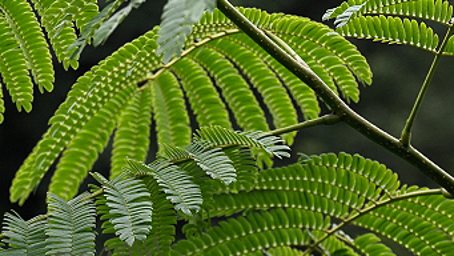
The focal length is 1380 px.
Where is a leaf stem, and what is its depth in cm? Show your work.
Pixel: (305, 124)
Endpoints: (262, 134), (340, 116)
Apparent size = sqrt((340 - 262)^2 + (134 - 116)^2) = 80 px
Actual size: about 3.3 cm
Distance from the camera = focal length * actual size / apparent size = 1380 * 3.3 / 80 = 56.9 cm
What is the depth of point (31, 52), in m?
0.644
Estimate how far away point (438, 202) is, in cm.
57.4
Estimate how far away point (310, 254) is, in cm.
59.7
